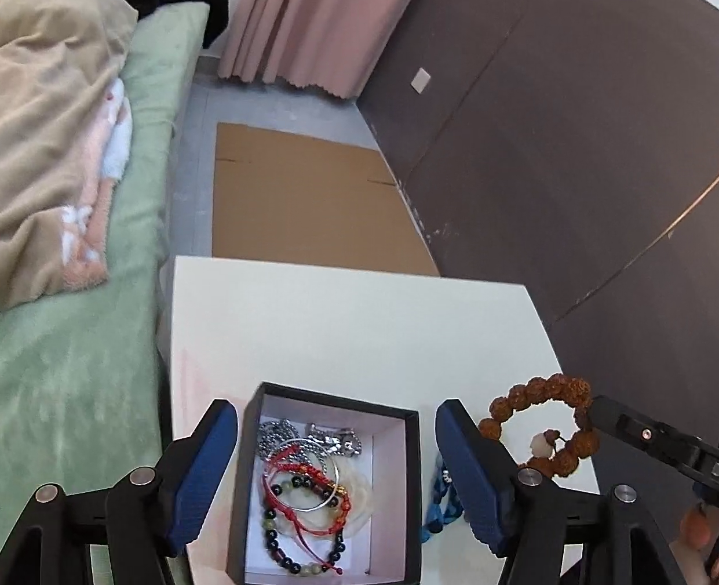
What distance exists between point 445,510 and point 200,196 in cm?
95.7

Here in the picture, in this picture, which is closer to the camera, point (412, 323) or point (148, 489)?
point (148, 489)

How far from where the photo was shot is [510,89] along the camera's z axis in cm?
86.2

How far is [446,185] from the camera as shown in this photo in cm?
112.1

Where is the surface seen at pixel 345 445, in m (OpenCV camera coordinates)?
(-0.009, 0.110, 0.240)

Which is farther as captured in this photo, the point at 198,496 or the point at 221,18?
the point at 221,18

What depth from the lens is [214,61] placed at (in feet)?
4.023

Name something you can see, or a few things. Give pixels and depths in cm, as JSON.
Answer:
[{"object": "white table", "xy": [361, 326], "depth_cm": 31.8}]

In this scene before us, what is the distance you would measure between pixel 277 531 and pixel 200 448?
155 mm

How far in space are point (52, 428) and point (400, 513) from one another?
0.237 meters

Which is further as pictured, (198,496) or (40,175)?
(40,175)

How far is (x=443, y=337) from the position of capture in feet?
1.165

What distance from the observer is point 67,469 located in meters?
0.146

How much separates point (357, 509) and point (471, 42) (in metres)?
1.324

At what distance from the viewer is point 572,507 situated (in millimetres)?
64

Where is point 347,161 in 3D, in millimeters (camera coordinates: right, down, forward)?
(-39, -503, 1307)

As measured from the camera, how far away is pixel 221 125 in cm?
113.7

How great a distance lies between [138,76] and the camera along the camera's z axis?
0.414 meters
